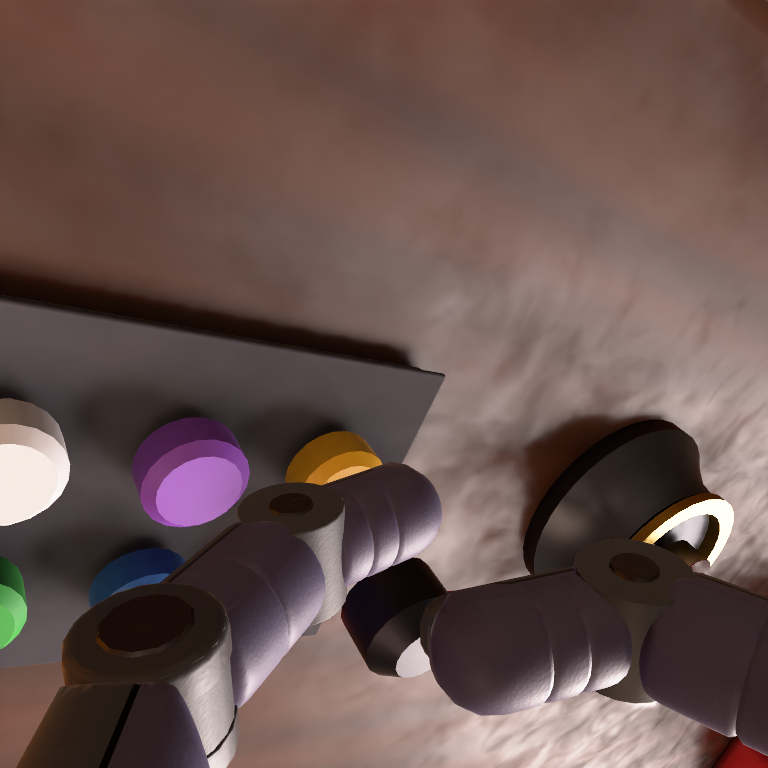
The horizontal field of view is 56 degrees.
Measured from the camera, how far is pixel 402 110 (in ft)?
0.601

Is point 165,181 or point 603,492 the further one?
point 603,492

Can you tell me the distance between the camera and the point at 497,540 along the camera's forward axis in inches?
12.26

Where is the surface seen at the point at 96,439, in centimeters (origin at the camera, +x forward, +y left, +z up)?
(18.0, 7.2, -1.4)

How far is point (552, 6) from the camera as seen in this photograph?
0.188 meters

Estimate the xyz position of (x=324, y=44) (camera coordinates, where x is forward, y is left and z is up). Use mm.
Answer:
(165, 14, 78)

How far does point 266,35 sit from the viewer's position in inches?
6.23

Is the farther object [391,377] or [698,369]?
[698,369]

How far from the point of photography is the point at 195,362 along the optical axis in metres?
0.182

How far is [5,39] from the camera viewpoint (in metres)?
0.137

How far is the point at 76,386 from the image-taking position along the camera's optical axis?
6.69 inches

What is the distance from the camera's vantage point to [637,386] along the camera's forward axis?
0.984ft

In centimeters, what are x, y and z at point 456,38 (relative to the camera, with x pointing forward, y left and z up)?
(18.0, -1.8, 8.6)

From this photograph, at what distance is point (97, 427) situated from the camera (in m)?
0.178

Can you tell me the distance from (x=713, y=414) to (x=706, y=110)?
0.522 feet

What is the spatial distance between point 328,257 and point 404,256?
0.024 m

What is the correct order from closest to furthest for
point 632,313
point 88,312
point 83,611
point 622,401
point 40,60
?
1. point 40,60
2. point 88,312
3. point 83,611
4. point 632,313
5. point 622,401

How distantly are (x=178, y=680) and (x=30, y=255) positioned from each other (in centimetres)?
11.5

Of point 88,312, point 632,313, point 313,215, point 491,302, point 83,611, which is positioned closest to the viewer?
point 88,312

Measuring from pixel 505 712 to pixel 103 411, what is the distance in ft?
0.410

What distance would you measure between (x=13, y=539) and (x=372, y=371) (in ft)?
0.344

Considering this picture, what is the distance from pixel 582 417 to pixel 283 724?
7.16 inches

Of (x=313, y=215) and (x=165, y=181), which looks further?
(x=313, y=215)
